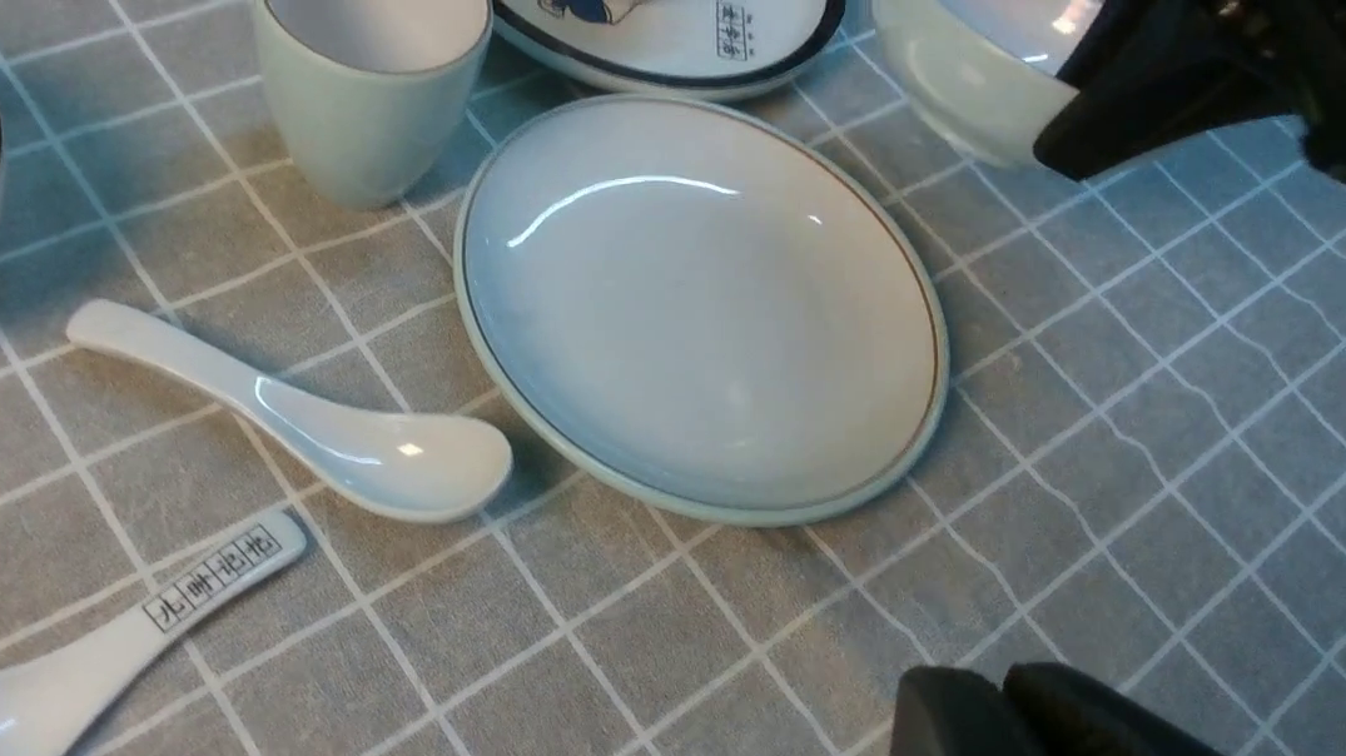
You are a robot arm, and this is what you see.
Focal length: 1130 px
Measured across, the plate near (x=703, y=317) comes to 18.3 centimeters.
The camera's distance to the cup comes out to 33.6 centimeters.
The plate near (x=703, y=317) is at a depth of 41.5 centimeters.
